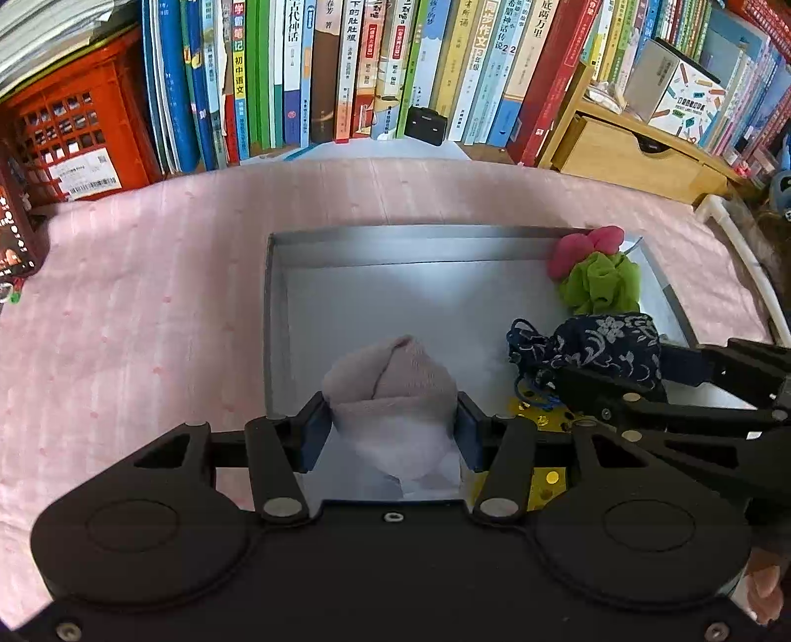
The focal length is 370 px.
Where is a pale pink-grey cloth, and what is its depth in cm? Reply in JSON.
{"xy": [391, 389], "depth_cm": 12.3}
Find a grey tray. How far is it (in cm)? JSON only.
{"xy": [396, 234], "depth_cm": 21.9}
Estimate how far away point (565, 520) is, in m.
0.051
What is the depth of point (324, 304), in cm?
21.1
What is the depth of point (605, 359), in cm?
15.8
